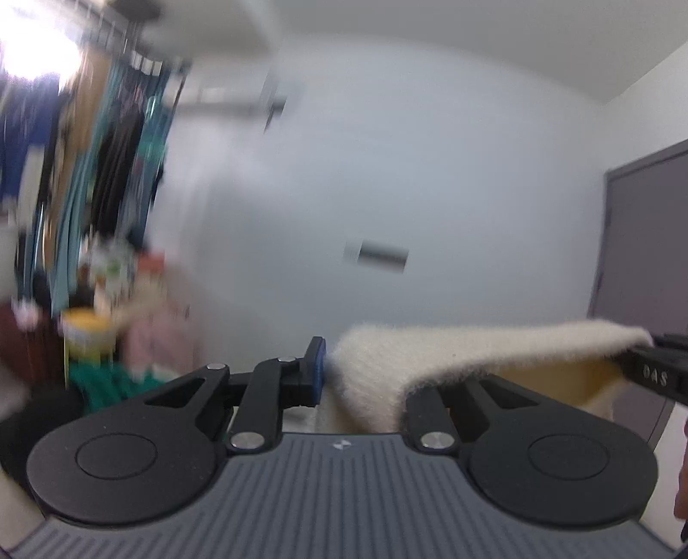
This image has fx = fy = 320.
**What's the range from the camera to the surface at column 513, row 279?**
Depth: 1.62 m.

**What distance is the surface at column 134, row 225 from the camera at?**
Around 1.37 m.

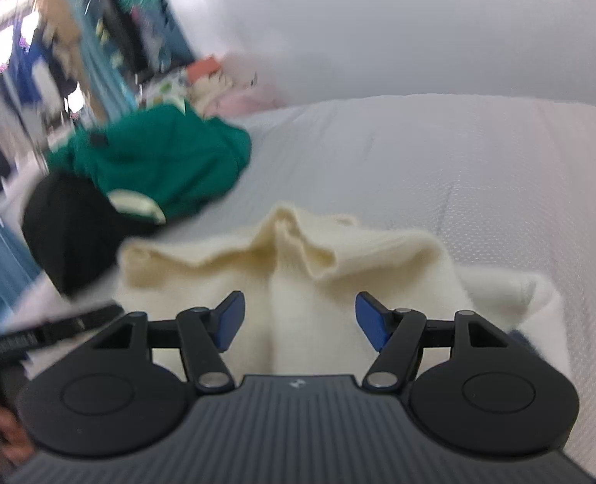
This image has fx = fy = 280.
**What's the range from the camera to the surface at column 360, row 165?**
Depth: 0.37 m.

**What distance is the surface at column 391, row 338 from the camera at?**
Around 0.07 m.

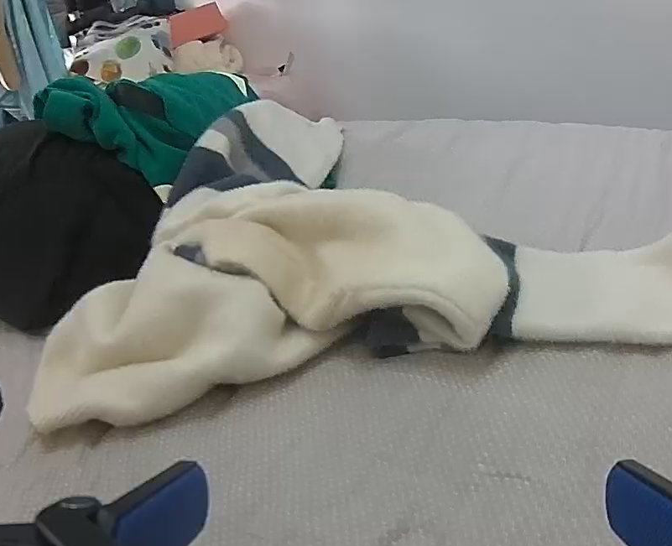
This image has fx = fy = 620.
**What's the range from the camera to the surface at column 172, row 284?**
Depth: 0.50 m.

**What distance is the surface at column 273, row 332 from the camera at?**
Around 0.49 m.

